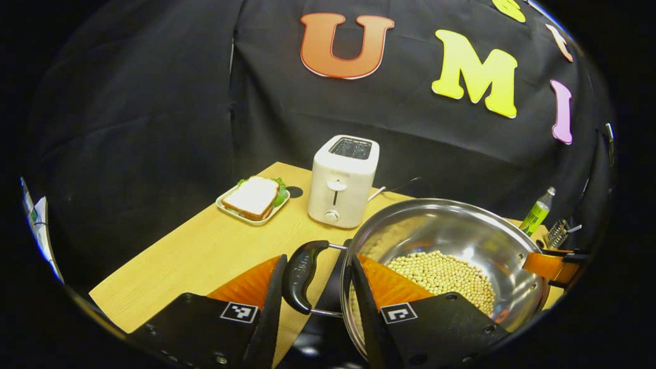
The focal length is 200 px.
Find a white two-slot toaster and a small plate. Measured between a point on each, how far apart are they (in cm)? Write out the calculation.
White two-slot toaster: pixel (343, 181), depth: about 36.5 cm
Small plate: pixel (251, 222), depth: about 37.1 cm
Difference in the image plane: about 20.4 cm
Depth difference = 37.1 - 36.5 = 0.6 cm
Distance = sqrt(difference in the image plane^2 + depth difference^2) = sqrt(20.4^2 + 0.6^2) = 20.4 cm
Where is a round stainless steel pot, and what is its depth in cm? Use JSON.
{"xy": [459, 238], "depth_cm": 22.0}
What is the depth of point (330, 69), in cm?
57.4
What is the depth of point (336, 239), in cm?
38.3
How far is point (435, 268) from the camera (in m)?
0.196
